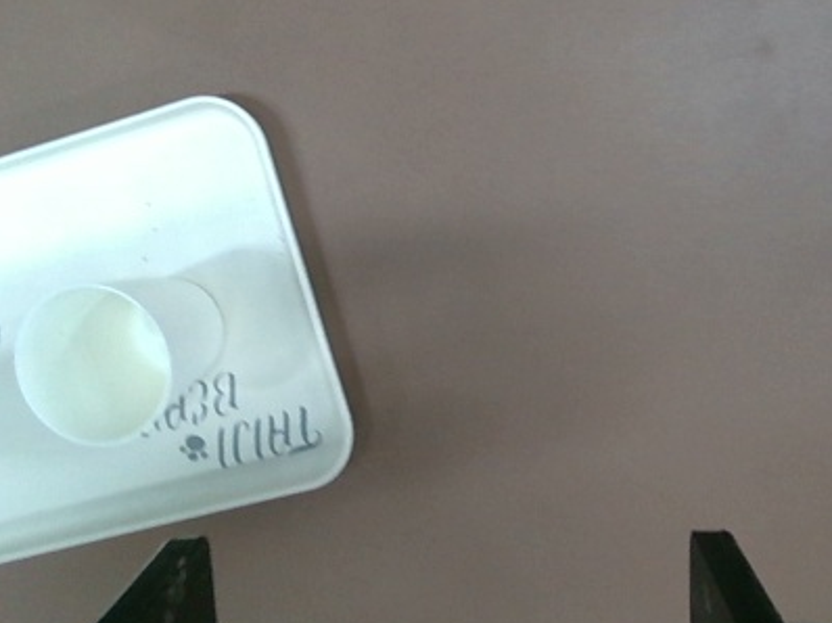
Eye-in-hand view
Q1. How much is the width of the cup?
A1. roughly 0.094 meters

Q2. If I'm looking through this camera, how far away is the cup?
A2. roughly 0.441 meters

